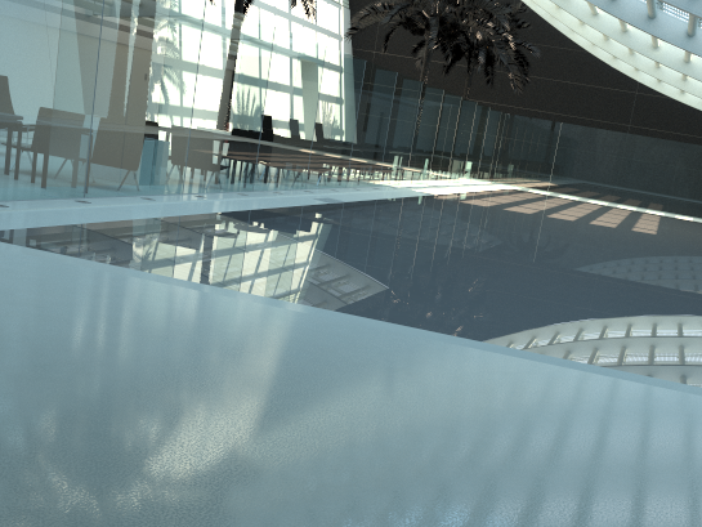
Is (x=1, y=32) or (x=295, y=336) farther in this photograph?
(x=1, y=32)

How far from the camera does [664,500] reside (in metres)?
4.89

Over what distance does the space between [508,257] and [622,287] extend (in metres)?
2.01

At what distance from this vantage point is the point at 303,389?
5875 millimetres

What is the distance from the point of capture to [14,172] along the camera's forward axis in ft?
39.7

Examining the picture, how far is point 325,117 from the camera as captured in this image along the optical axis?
22184 mm

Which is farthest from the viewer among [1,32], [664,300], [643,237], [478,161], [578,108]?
[578,108]

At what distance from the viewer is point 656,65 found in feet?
121

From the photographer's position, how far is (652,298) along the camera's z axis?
13410 millimetres

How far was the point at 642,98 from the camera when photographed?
44.3 m

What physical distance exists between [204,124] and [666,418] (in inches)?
440

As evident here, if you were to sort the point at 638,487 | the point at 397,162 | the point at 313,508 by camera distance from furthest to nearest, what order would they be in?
the point at 397,162 → the point at 638,487 → the point at 313,508

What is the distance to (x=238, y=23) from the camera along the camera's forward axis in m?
17.3

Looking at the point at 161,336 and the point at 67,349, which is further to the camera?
the point at 161,336

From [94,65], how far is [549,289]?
579 cm

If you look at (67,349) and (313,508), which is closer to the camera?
(313,508)

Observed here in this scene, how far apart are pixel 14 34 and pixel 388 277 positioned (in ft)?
14.7

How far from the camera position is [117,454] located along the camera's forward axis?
4340mm

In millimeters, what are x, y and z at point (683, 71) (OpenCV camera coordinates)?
(9157, -5214, 31767)

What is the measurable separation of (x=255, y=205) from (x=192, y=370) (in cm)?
1115

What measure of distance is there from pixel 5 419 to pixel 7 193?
25.9 ft

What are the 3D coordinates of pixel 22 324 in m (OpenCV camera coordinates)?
(-1.85, 0.35, 6.36)

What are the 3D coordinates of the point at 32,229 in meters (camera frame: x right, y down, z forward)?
(-2.93, -0.29, 10.54)
